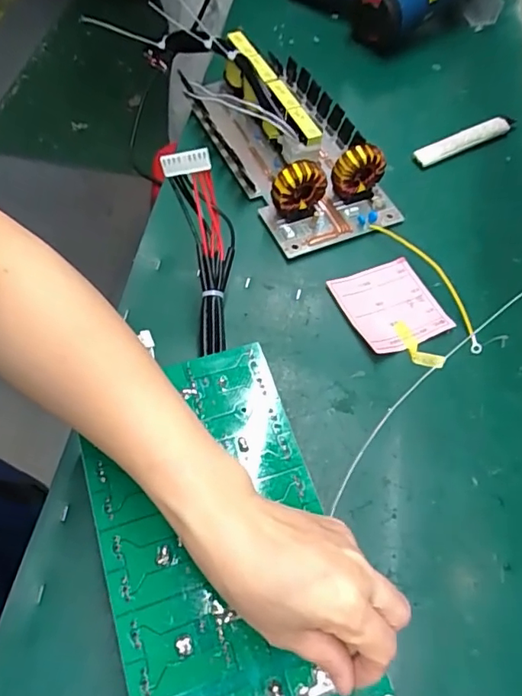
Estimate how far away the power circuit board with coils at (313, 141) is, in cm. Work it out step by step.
Edges: (226, 33), (358, 236)
Physical span: about 24.7 cm
Span in pixels = sqrt((358 - 226)^2 + (236 - 33)^2) = 242 px
Focal length: about 520 px
Distance from the camera = focal length * physical span / span in pixels = 520 * 24.7 / 242 = 53.1 cm
